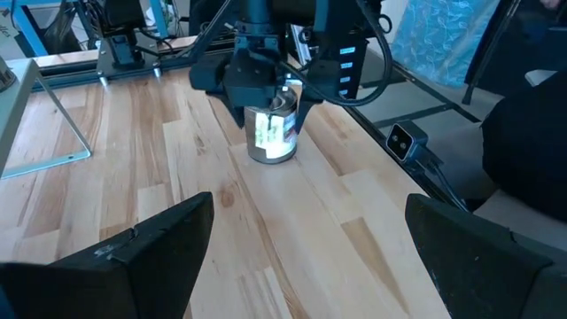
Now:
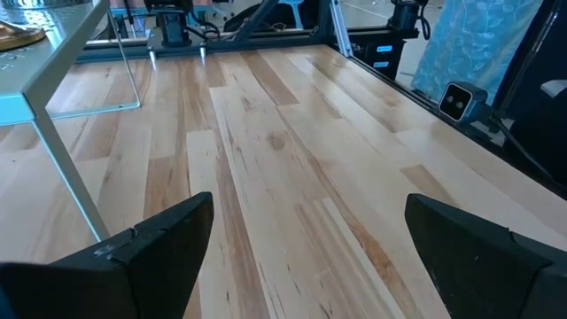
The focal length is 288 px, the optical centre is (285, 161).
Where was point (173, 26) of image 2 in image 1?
[122, 47]
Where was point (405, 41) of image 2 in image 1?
[368, 41]
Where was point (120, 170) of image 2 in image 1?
[71, 246]
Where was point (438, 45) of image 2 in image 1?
[413, 14]
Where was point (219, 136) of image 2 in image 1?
[170, 193]
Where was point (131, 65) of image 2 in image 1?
[80, 95]
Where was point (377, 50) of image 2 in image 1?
[340, 52]
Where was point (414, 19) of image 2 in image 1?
[377, 18]
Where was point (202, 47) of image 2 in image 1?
[156, 68]
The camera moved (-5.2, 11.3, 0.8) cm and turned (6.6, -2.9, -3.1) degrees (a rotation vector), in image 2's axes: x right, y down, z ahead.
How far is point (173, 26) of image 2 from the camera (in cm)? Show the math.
Same point in image 1: (122, 47)
Lens distortion: small
Without the rotation = (122, 47) rotated by (-6.6, 2.9, 3.1) degrees = (152, 79)
Disparity in y = 79 - 26 = 53 px
Pixels from centre = 79 - 161 = -82 px
Depth = (focal length * move down - pixels from centre * move ahead) / disparity = (288 * 11.3 - (-82) * 0.8) / 53 = (3254.4 - (-65.6)) / 53 = 3320 / 53 = 62.6 cm
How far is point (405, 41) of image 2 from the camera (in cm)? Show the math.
Same point in image 1: (368, 41)
Lens distortion: small
Without the rotation = (368, 41) rotated by (-6.6, 2.9, 3.1) degrees = (386, 82)
Disparity in y = 82 - 41 = 41 px
Pixels from centre = 82 - 161 = -79 px
Depth = (focal length * move down - pixels from centre * move ahead) / disparity = (288 * 11.3 - (-79) * 0.8) / 41 = (3254.4 - (-63.2)) / 41 = 3317.6 / 41 = 80.9 cm
